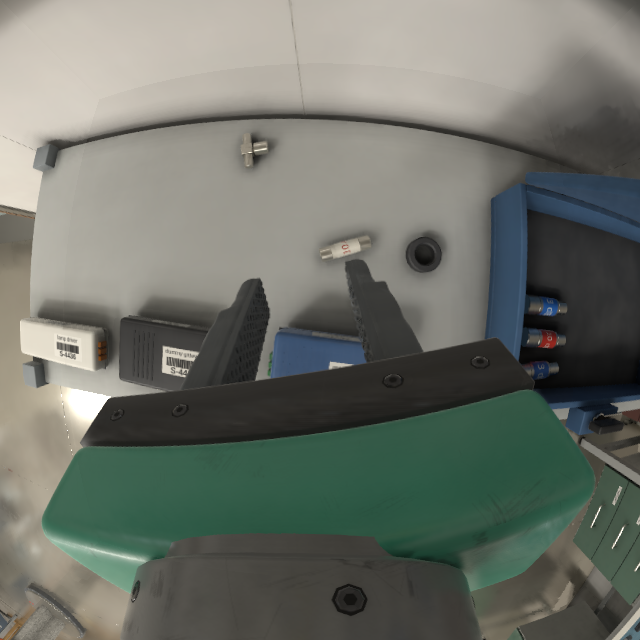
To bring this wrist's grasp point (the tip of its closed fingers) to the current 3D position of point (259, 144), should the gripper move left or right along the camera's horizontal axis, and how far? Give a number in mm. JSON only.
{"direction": "left", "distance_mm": 54}

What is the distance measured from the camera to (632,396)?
0.266 m

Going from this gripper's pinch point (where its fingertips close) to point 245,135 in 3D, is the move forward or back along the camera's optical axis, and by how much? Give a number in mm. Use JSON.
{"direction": "forward", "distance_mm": 116}

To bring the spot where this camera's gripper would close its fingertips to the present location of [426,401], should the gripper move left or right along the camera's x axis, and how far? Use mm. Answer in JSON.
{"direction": "right", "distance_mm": 29}

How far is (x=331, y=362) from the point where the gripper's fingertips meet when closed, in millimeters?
118

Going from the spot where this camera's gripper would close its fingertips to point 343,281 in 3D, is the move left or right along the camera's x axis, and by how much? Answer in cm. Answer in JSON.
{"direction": "right", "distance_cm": 3.1}

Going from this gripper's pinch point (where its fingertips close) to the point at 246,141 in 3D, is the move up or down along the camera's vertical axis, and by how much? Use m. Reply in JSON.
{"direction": "up", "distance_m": 0.169}

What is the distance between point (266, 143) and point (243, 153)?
0.026 m

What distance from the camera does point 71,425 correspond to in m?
1.201

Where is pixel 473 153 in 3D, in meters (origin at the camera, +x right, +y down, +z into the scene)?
(0.174, -0.188, 0.308)

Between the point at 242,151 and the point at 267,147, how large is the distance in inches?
1.04

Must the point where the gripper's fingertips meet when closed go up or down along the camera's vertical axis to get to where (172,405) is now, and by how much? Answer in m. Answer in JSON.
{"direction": "down", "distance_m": 0.039}

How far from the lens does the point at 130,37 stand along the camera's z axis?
0.526 ft

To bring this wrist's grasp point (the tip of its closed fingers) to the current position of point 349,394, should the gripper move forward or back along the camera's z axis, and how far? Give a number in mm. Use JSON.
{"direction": "back", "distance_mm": 117}

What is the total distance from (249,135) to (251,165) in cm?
3.6

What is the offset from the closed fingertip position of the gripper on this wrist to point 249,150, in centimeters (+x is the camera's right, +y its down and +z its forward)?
(-6.5, -15.7, 11.6)

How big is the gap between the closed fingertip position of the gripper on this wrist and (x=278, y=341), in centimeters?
11.2

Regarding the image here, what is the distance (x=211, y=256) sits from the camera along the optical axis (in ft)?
1.065

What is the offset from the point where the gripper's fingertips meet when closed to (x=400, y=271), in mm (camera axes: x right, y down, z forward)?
(90, -31, 138)

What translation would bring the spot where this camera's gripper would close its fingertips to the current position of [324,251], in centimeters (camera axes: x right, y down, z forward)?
(1.2, -4.8, 12.4)
